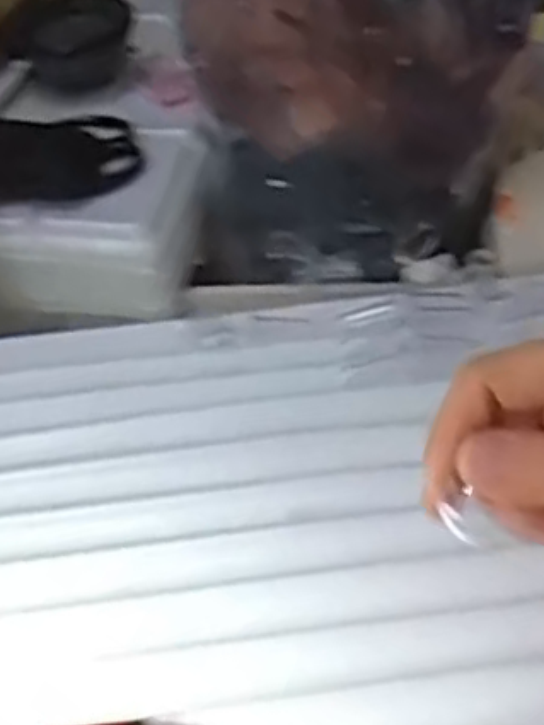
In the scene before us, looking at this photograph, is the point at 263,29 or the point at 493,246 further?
the point at 493,246

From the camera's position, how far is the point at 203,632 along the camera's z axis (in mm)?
393

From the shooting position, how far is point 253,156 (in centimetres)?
55.8

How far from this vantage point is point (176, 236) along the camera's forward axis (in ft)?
2.001

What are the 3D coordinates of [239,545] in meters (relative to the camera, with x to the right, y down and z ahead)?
(-0.013, 0.077, 0.422)

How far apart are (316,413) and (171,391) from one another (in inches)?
3.01

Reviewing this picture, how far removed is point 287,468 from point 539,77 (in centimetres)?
31.4

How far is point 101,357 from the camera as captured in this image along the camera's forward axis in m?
0.535

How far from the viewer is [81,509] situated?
44.4 cm

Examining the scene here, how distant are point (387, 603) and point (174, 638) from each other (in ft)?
0.277

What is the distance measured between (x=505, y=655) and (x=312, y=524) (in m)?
0.099

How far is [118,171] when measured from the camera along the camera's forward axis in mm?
617

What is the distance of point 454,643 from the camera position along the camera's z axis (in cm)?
37.3

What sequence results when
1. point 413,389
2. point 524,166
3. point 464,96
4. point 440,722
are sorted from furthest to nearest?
point 524,166 → point 464,96 → point 413,389 → point 440,722

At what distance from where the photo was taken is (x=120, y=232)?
578 millimetres

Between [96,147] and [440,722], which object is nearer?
[440,722]

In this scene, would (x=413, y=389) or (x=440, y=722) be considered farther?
(x=413, y=389)

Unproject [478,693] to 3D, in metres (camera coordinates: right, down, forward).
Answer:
(0.075, 0.120, 0.355)

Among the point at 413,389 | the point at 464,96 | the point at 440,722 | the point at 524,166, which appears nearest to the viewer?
the point at 440,722

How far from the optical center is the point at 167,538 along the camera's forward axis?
1.406 ft

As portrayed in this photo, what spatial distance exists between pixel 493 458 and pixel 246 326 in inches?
10.93

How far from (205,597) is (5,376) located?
191mm

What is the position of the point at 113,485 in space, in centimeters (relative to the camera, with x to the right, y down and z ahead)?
(-7.0, 5.5, 45.4)
